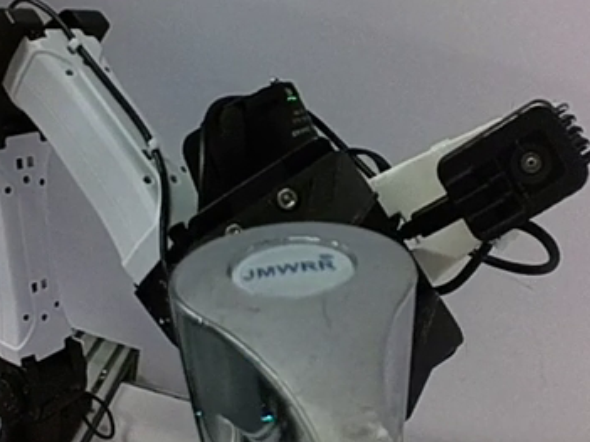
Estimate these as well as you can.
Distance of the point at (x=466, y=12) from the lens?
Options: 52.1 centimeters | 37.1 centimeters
52.1 centimeters
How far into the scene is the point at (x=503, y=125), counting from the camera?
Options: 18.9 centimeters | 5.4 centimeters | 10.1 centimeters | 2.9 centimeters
18.9 centimeters
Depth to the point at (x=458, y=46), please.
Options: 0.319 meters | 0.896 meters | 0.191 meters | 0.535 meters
0.535 meters
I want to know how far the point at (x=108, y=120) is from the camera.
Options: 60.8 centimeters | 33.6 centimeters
33.6 centimeters
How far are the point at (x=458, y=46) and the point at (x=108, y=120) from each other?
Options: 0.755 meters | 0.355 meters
0.355 meters
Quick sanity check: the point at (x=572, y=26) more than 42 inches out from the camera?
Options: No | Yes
No
